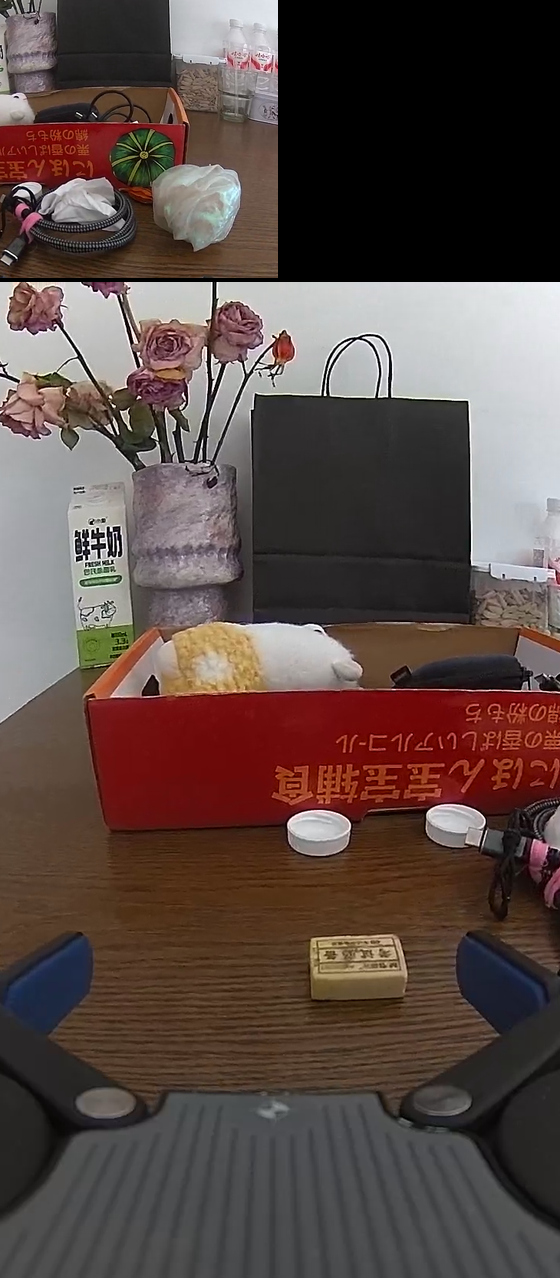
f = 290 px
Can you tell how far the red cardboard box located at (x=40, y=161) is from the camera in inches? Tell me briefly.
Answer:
Maybe 10.7in.
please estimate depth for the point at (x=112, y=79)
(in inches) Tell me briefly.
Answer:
Around 25.5in.
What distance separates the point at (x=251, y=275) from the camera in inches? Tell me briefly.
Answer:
Approximately 6.9in.
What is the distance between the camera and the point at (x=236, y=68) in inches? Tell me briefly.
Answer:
Approximately 24.6in.
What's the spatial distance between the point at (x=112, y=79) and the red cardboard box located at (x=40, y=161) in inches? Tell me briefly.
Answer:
About 16.1in apart.
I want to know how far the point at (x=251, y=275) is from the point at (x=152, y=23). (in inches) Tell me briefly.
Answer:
Roughly 21.4in.
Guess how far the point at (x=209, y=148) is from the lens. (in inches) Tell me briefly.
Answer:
Depth: 16.5in.
